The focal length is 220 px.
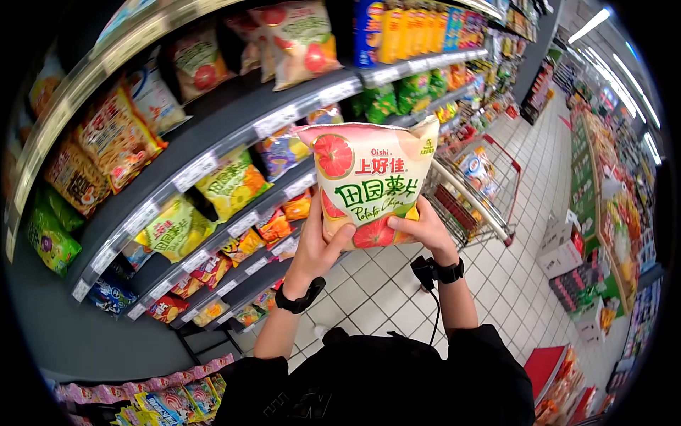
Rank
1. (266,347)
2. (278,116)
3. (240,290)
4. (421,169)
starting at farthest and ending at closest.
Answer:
(240,290), (278,116), (266,347), (421,169)

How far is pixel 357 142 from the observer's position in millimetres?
235

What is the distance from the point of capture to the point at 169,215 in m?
0.35

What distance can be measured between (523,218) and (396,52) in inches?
93.46

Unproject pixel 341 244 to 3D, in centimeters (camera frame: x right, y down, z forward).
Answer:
(0.8, 4.4, 30.3)

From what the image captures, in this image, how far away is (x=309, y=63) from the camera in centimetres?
38.4

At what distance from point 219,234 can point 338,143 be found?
46.0 cm

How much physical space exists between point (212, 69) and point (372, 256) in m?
1.50

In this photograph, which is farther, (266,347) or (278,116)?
(278,116)

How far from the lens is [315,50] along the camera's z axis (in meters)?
0.38

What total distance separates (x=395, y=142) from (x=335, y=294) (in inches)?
54.56

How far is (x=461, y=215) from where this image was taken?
999 mm

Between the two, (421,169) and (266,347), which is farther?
(266,347)

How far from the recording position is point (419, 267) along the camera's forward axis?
0.36 metres

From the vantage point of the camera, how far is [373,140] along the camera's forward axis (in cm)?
23.5

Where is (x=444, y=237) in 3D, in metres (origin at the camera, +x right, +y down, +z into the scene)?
(0.172, 0.040, 0.318)

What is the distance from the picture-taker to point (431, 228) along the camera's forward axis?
30.8 cm

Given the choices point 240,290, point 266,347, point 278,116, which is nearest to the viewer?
point 266,347

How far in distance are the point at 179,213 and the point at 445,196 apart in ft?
3.58

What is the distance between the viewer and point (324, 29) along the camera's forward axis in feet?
1.17

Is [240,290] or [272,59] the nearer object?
[272,59]

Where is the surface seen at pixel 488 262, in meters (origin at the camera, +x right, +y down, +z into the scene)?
(1.331, 0.438, 1.550)

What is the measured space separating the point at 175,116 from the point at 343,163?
0.43 meters
